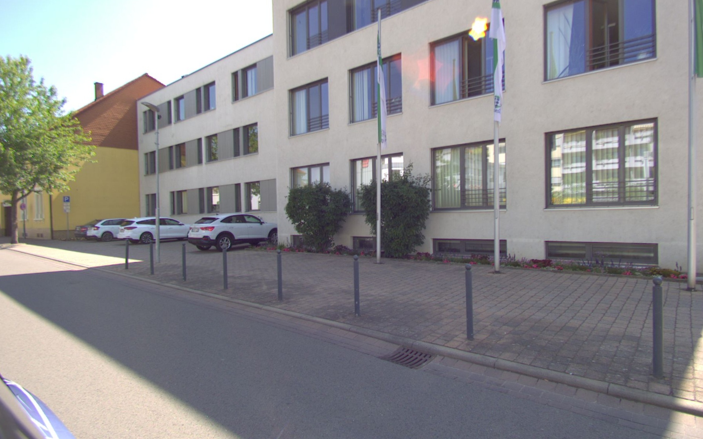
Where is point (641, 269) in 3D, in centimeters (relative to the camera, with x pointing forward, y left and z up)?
(836, -621, -105)

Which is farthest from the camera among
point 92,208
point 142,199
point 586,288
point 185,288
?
point 142,199

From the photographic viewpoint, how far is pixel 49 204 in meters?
28.7

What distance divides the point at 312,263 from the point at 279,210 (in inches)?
230

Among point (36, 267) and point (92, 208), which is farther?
point (92, 208)

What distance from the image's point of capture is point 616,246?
9572mm

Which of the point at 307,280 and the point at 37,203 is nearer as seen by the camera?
the point at 307,280

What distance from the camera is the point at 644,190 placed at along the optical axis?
29.9ft

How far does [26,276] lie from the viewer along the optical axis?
1084 cm

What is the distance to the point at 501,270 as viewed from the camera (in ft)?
29.3

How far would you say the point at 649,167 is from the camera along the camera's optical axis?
9224mm

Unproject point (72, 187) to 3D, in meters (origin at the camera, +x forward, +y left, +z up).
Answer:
(29.04, 20.66, 2.33)

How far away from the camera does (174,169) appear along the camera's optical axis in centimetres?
2856

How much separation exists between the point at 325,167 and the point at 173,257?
6.79 m

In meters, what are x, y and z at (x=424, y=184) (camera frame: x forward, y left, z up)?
(12.49, -2.32, 1.09)

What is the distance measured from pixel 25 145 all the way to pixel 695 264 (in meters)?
32.8

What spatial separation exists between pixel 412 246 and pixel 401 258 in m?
0.50

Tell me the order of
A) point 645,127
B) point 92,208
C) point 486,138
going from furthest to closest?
point 92,208 > point 486,138 > point 645,127

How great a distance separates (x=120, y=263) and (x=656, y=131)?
16.0m

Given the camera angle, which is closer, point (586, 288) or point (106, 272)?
point (586, 288)

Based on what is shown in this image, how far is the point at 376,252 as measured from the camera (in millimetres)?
12652

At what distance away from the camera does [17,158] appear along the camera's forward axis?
935 inches

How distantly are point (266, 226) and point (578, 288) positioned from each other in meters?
13.5
